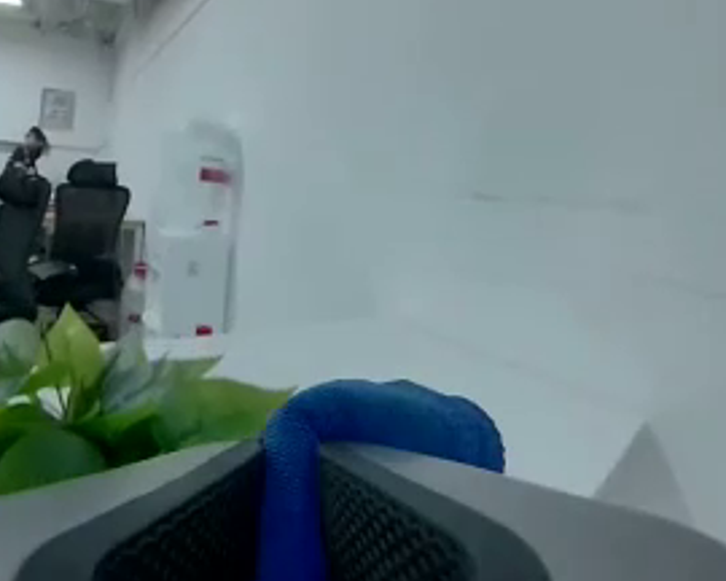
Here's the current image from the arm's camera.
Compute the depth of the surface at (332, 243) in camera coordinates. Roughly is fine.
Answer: Looking through the camera, the surface at (332, 243) is about 1.2 m away.
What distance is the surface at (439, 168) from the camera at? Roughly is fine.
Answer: The z-distance from the camera to the surface at (439, 168) is 0.9 m.
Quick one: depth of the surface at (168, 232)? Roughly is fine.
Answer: From where the picture was taken, the surface at (168, 232) is about 1.5 m away.
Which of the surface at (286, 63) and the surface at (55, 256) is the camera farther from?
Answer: Of the surface at (286, 63) and the surface at (55, 256), the one sitting further away is the surface at (55, 256).
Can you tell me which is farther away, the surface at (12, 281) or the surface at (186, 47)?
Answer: Comparing how far the surface at (12, 281) and the surface at (186, 47) are from the camera, the farther is the surface at (186, 47).
